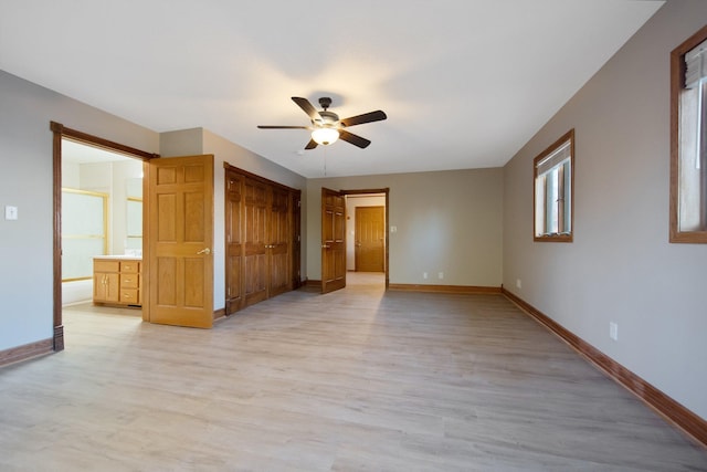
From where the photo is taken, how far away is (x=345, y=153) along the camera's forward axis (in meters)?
4.81

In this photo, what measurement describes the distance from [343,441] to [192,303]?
9.10 feet

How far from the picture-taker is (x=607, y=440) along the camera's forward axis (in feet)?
5.20

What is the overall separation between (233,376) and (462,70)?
3086 millimetres

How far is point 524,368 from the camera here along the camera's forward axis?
2.46 metres

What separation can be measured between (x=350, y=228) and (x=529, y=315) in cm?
643

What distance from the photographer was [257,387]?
85.4 inches

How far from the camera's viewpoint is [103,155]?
5.08 metres

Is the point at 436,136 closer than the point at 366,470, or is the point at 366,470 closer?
the point at 366,470

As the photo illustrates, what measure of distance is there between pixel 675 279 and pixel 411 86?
2312mm

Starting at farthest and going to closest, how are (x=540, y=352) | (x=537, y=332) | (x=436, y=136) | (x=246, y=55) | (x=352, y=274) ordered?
(x=352, y=274) → (x=436, y=136) → (x=537, y=332) → (x=540, y=352) → (x=246, y=55)

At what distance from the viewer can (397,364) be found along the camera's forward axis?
2.56 meters

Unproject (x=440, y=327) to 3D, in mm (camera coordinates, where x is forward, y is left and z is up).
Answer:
(3586, -1050, -1110)

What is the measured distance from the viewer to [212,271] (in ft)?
11.7

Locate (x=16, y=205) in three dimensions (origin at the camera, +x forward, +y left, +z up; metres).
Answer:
(2.57, 2.93, 0.27)

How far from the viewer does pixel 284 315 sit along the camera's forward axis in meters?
4.17

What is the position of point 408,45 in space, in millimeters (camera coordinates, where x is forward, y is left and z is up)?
(2131, -393, 1367)

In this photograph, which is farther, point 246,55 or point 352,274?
point 352,274

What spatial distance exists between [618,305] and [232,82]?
3.64 m

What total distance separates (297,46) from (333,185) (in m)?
4.56

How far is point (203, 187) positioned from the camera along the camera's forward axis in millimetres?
3568

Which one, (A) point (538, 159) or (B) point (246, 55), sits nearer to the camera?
(B) point (246, 55)

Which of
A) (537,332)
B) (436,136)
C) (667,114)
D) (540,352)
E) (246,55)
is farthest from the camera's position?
(436,136)
